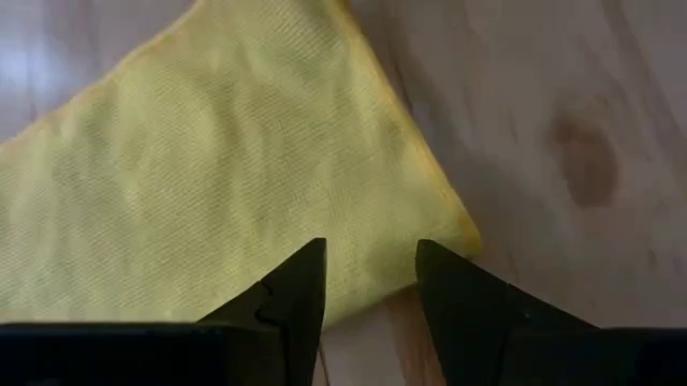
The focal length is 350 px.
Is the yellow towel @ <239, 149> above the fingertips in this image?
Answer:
yes
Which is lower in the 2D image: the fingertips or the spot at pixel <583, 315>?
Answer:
the spot at pixel <583, 315>
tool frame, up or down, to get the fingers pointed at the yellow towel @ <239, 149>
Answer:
up
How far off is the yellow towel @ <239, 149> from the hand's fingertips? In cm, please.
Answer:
7.4 cm
